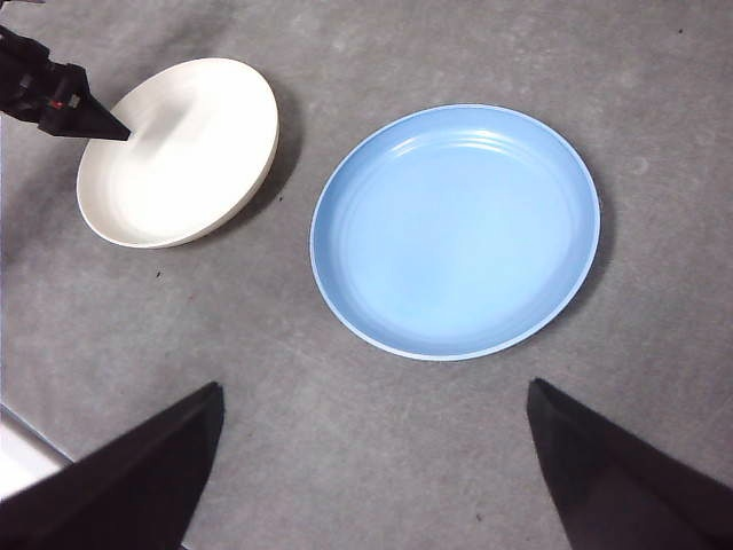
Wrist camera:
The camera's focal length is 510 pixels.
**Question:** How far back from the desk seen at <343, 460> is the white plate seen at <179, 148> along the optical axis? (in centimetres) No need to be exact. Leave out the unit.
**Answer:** 15

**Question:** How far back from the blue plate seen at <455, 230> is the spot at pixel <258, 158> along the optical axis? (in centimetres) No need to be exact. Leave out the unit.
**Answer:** 7

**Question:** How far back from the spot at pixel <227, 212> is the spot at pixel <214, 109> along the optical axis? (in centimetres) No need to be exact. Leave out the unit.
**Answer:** 8

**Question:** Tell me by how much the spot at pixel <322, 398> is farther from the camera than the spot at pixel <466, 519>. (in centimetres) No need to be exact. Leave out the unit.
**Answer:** 5

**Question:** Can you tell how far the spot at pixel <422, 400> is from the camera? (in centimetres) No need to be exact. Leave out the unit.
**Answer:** 34

